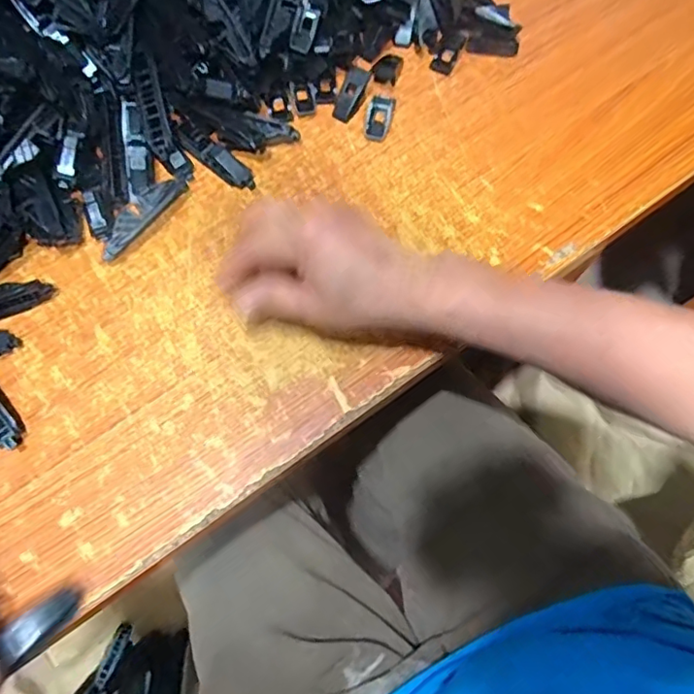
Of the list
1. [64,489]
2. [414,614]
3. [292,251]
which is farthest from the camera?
[414,614]

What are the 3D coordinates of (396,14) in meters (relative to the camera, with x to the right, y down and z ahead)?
(0.040, -0.271, 0.459)

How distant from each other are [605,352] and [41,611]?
361mm

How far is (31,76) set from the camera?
384 mm

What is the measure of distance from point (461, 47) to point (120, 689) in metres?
0.880

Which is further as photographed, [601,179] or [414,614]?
[414,614]

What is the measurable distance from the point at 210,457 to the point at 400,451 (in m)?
0.186

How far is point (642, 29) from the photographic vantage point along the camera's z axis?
0.478m

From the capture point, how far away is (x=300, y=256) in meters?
0.319

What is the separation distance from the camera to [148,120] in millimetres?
418

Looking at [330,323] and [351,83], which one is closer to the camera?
[330,323]

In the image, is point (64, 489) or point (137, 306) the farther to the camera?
point (137, 306)

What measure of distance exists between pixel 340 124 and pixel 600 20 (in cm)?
25.0

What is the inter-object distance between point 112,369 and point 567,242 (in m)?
0.336

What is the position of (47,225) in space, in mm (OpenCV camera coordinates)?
(-209, -84, 396)

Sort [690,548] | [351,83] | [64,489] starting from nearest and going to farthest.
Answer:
[64,489] → [351,83] → [690,548]

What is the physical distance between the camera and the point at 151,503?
0.358m

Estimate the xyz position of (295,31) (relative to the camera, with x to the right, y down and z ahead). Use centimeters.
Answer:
(-4.0, -24.5, 43.9)

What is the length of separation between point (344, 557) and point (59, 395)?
0.880ft

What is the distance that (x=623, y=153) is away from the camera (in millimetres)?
436

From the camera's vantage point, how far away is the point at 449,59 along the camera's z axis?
1.514ft

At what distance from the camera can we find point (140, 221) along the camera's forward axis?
407mm

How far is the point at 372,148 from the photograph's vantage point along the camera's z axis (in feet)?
1.448
